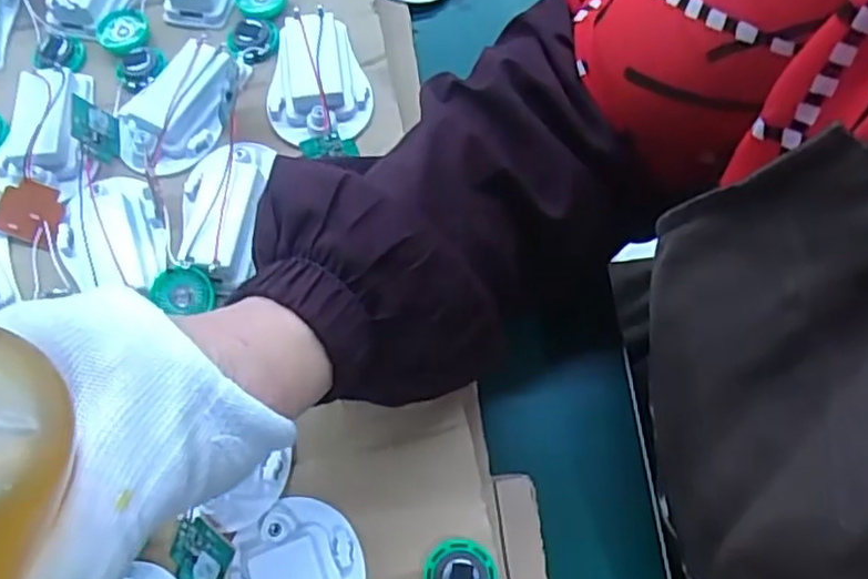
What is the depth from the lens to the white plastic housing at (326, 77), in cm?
38.5
